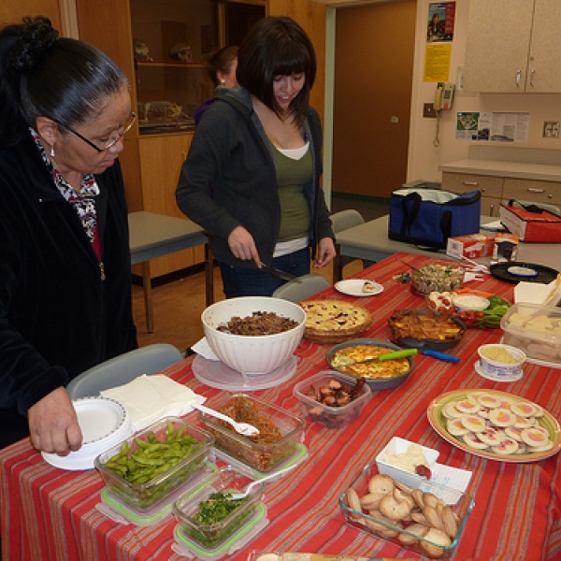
[request] The white ceramic bowl at pixel <252, 345> — how wide is it in reality, in metres? Return JSON.
[reply] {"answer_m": 0.22}
[request] The blue insulated cooler bag at pixel <433, 216> is bigger or the glass baking dish at pixel <258, 444> is bigger? Return JSON.
[reply] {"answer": "blue insulated cooler bag"}
[request] Report the longest visible dimension of the container lid at pixel <158, 508>. [metres] Return JSON.
[reply] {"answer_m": 0.22}
